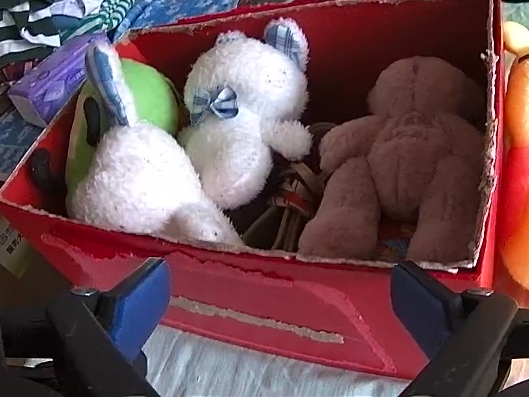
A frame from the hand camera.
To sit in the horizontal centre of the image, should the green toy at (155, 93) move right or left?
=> Right
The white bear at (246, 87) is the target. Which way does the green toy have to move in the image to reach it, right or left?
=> Right
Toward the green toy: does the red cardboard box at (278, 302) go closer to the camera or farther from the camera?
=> Farther
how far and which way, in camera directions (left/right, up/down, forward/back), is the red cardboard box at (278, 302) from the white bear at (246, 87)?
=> 20 millimetres right, 104 millimetres down, 81 millimetres back
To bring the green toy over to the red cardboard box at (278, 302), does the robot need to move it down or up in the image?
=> Down
